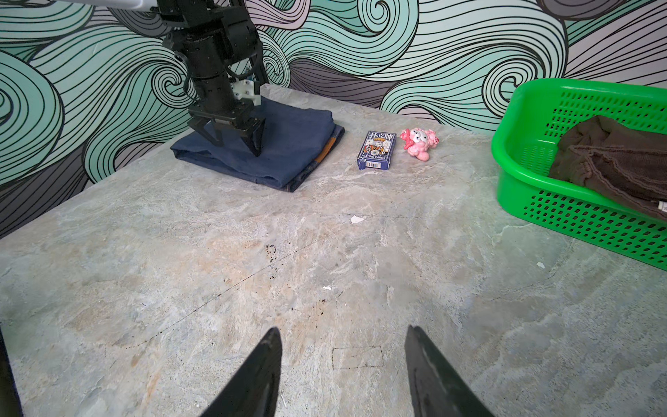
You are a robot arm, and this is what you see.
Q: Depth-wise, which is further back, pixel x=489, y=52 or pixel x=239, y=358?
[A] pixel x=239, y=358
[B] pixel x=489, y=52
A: [B] pixel x=489, y=52
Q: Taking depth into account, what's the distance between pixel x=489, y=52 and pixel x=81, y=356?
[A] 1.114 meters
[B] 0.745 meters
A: [B] 0.745 meters
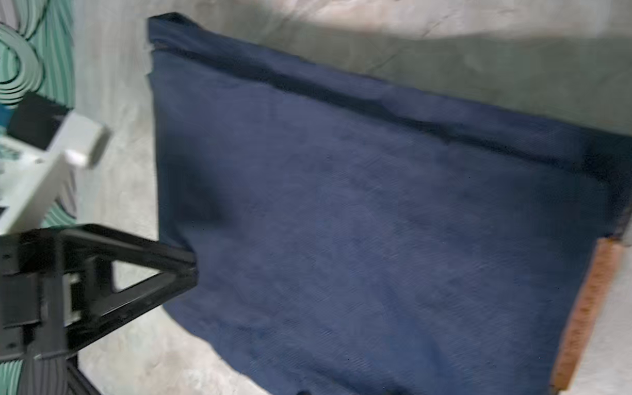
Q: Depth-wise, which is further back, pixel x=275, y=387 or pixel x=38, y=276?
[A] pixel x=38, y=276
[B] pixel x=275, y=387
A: [B] pixel x=275, y=387
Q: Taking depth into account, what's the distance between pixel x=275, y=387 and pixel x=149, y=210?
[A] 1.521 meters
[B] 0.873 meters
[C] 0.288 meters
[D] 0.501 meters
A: [C] 0.288 meters
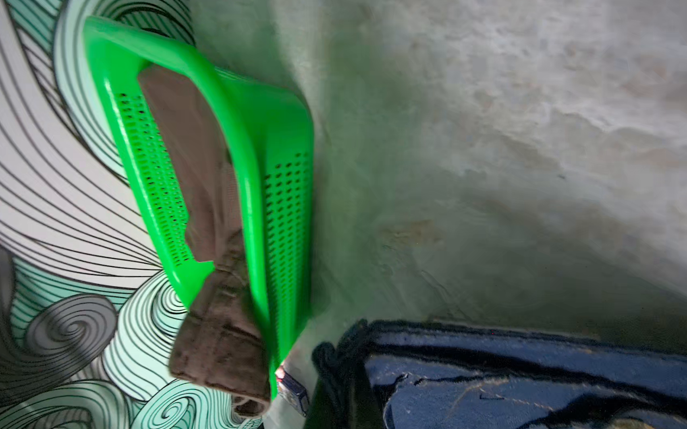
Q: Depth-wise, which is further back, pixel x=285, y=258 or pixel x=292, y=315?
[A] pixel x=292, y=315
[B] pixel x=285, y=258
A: [A] pixel x=292, y=315
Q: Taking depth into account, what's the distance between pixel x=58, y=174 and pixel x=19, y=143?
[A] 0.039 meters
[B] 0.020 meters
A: [A] 0.039 meters
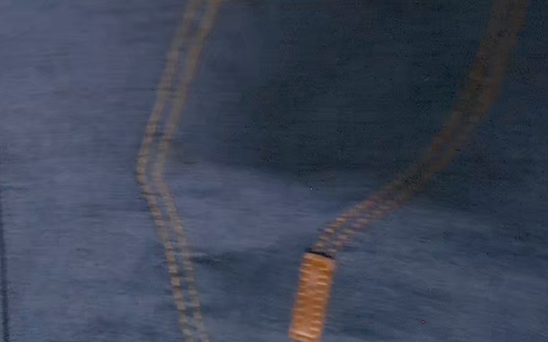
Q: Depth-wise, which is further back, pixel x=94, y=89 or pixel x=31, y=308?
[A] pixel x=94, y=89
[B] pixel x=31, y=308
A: [B] pixel x=31, y=308
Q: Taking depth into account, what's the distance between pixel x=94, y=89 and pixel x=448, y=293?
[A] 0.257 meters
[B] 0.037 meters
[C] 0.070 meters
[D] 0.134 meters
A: [D] 0.134 meters
